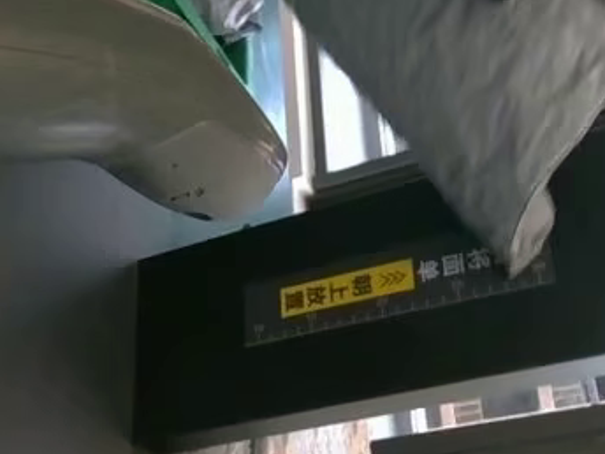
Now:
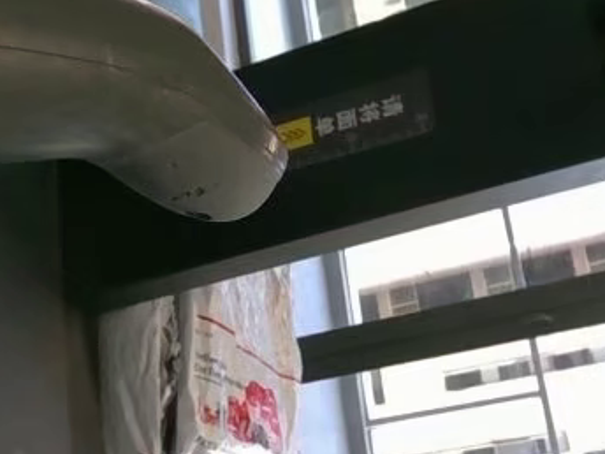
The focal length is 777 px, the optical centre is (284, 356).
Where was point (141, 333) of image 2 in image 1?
out of view
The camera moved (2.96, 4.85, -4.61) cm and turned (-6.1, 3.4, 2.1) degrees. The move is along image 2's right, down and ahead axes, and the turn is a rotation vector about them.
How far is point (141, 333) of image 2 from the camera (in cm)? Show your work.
Match in image 1: out of view, so can't triangulate
Depth ≈ 60.5 cm
